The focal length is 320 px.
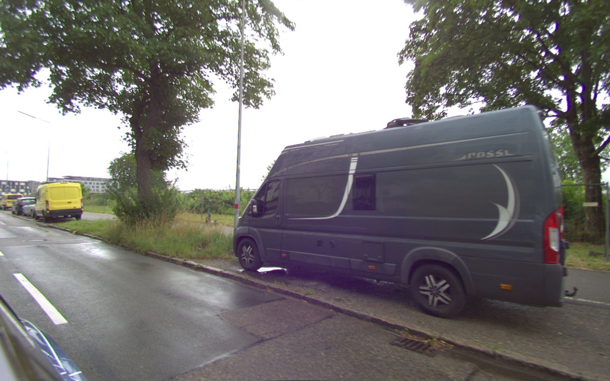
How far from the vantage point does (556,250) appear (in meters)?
3.50

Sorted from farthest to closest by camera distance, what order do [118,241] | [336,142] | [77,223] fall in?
[77,223]
[118,241]
[336,142]

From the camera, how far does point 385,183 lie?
4772 mm

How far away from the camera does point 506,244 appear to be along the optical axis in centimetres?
375

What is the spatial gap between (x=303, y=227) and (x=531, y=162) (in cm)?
349

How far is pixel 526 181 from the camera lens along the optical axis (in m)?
3.65

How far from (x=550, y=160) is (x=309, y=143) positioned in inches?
141

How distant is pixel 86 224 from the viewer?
589 inches

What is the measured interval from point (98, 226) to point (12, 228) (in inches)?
152

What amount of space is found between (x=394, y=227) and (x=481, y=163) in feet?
4.63

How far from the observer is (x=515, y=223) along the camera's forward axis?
3.70 meters

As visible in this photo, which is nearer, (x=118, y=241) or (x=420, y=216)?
(x=420, y=216)

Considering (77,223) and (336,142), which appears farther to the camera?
(77,223)

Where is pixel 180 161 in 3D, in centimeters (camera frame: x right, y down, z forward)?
(-511, -118, 1355)

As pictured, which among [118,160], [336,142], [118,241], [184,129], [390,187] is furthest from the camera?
[118,160]

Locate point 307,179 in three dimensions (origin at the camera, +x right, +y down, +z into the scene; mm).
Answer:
(134, -181, 5773)

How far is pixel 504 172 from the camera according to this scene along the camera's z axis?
386 cm

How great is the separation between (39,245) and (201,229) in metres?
4.68

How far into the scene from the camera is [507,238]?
3.71 m

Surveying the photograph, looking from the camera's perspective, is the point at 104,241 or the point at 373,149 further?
the point at 104,241

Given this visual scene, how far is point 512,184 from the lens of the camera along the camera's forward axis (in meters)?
3.70

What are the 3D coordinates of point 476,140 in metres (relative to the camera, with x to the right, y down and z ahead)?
(2.24, -0.61, 4.02)

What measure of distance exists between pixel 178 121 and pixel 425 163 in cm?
1096
